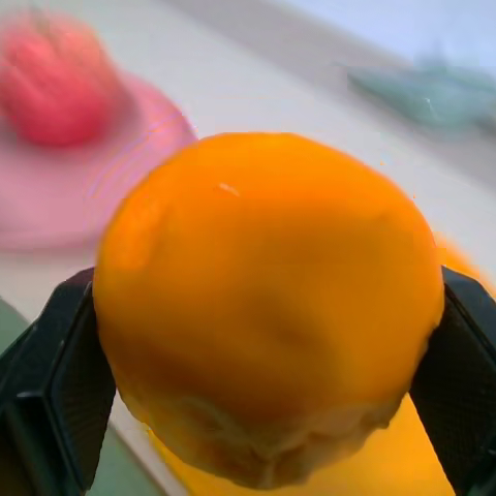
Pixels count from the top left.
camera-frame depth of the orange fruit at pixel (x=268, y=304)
5.8 centimeters

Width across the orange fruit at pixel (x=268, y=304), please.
5.6 centimeters

